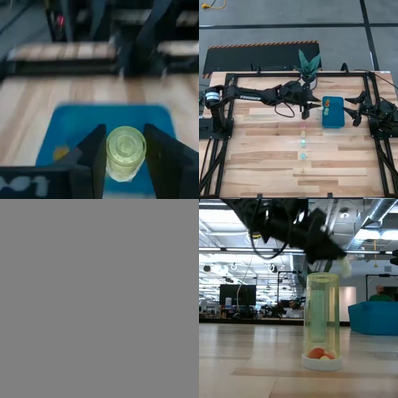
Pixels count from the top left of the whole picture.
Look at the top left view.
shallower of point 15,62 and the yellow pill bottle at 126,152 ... the yellow pill bottle at 126,152
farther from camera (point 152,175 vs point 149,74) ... point 149,74
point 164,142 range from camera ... 77 mm
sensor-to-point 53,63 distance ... 495 mm
